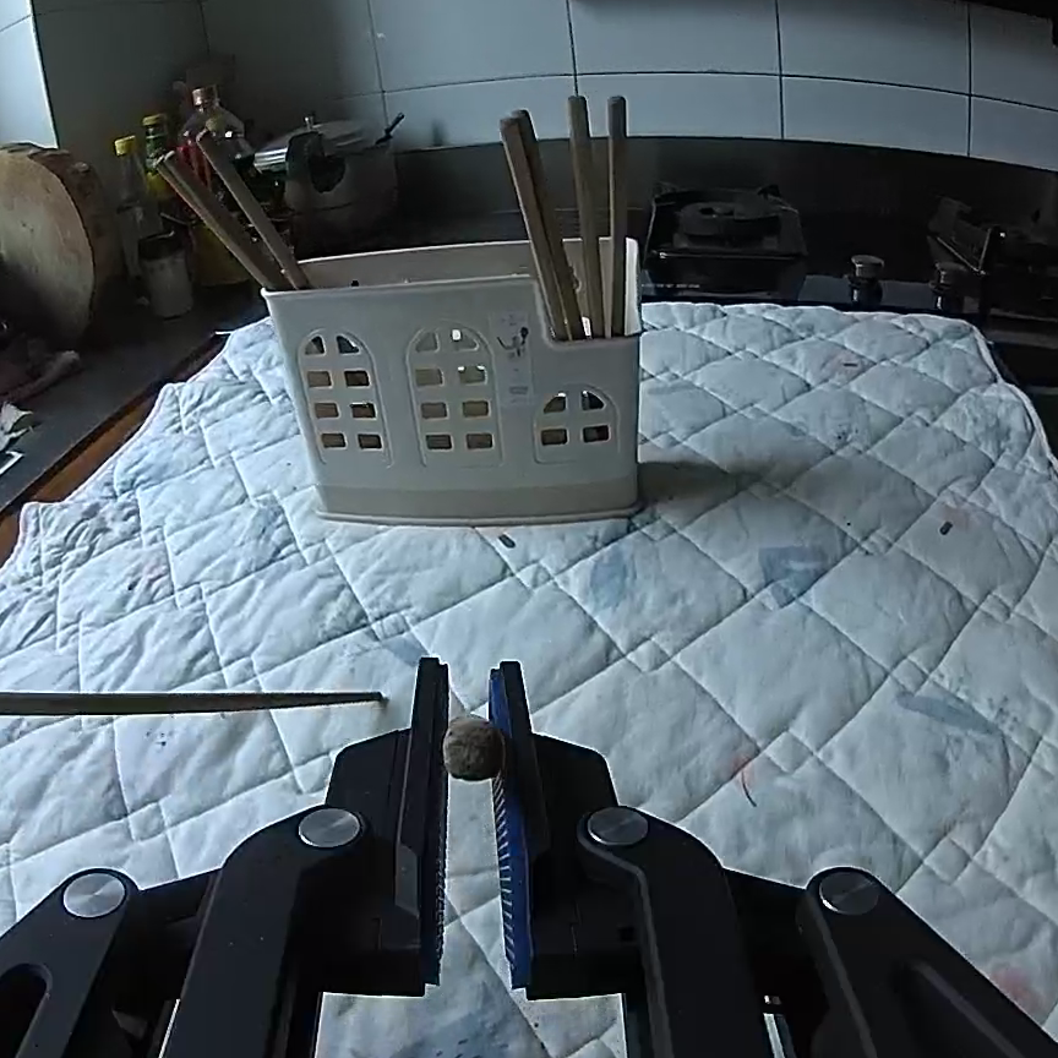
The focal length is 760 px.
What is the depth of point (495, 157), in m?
1.172
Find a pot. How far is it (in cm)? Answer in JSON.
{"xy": [341, 178], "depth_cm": 104.7}
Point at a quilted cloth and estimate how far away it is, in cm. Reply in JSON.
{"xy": [865, 636], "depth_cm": 31.9}
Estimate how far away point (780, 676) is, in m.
0.310
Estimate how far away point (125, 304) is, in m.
0.990
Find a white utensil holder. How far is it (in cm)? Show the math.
Pixel: (436, 398)
Edge pixels: (291, 386), (637, 379)
Span in the image = sqrt((637 - 291)^2 + (386 - 379)^2) = 346 px
True span: about 18.9 cm
Depth = focal length * true span / span in the image = 760 * 18.9 / 346 = 41.5 cm
